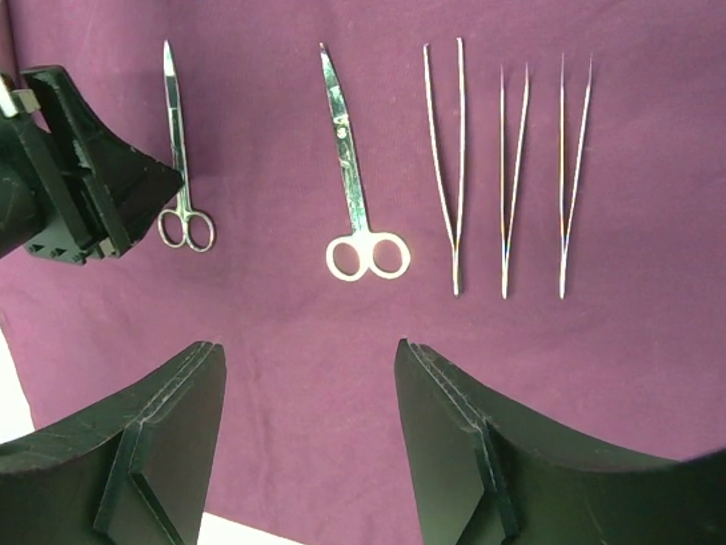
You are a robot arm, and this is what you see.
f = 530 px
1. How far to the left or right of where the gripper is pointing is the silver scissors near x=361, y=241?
Right by 1.3 inches.
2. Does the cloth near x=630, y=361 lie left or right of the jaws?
Right.
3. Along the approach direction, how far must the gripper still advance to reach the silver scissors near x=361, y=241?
Around 5.5 inches.
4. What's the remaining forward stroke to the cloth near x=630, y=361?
Around 2.3 inches.
